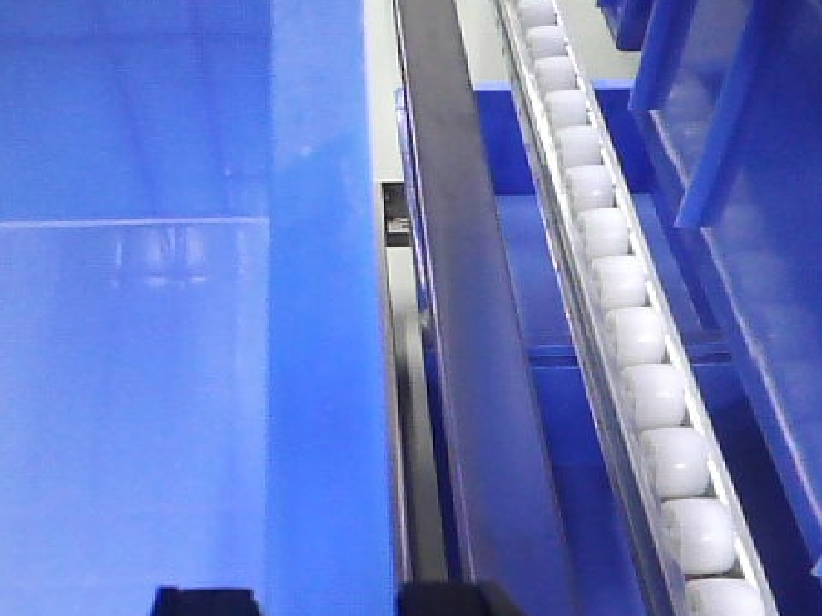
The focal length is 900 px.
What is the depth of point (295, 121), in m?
0.163
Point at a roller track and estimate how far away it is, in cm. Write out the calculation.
Position in the image: (656, 448)
Edge pixels: (605, 449), (705, 414)
Apparent span = √((705 − 605)² + (449 − 414)²) = 106 px
Actual span ≈ 4.9 cm
Distance = focal length × actual span ÷ apparent span = 900 × 4.9 ÷ 106 = 41.6 cm
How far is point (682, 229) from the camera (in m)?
0.480
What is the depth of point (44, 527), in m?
0.262
